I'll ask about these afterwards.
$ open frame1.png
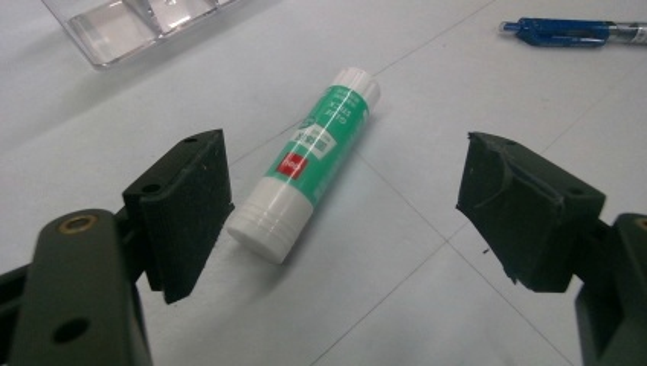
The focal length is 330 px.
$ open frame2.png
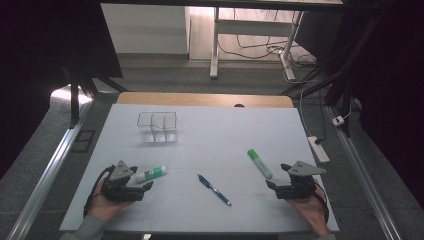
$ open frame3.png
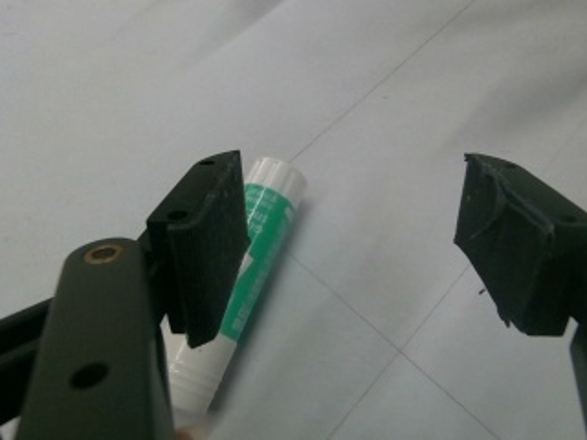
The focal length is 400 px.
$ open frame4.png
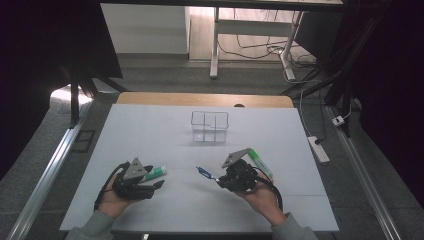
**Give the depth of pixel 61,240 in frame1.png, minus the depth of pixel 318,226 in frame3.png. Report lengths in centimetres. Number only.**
-10.9

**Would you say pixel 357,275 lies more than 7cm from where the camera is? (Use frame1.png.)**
Yes.

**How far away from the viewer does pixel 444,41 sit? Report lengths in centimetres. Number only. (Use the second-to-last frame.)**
21.6

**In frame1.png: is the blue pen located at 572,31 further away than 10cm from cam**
Yes.

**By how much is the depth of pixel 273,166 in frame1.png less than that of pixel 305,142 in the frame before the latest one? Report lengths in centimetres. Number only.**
6.0

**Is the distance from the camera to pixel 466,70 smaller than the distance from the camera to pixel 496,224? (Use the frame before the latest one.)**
No.

